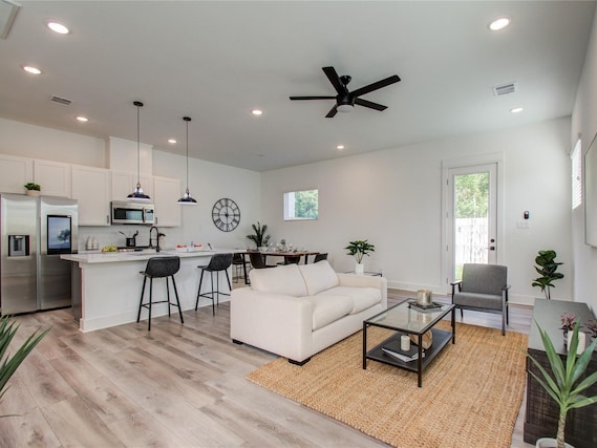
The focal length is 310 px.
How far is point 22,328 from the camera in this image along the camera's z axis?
4.04 meters

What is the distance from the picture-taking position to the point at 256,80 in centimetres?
353

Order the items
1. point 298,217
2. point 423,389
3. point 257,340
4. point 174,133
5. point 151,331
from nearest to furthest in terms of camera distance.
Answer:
point 423,389
point 257,340
point 151,331
point 174,133
point 298,217

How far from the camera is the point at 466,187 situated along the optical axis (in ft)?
17.9

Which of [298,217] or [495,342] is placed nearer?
[495,342]

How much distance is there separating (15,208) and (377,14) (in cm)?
532

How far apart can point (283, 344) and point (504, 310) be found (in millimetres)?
2572

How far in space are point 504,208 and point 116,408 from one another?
18.6 ft

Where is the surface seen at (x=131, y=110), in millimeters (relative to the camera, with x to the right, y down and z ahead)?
(-2367, -1613, 4487)

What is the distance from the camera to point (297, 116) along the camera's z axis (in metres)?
4.66

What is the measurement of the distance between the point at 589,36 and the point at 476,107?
161cm

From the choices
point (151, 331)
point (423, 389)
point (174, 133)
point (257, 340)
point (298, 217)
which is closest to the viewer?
point (423, 389)

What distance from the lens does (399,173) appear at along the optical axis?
247 inches

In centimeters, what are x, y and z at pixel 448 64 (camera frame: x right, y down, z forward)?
(155, -164, 312)

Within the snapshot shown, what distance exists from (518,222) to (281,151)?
182 inches

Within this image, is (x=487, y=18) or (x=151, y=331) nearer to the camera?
(x=487, y=18)

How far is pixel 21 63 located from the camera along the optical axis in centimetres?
328

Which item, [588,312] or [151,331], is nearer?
[588,312]

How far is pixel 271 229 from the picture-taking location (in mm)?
8690

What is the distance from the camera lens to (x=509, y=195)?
4982mm

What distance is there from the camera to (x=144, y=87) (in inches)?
148

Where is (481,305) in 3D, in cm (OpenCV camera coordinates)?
(218, 98, 360)

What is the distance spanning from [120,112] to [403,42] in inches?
156
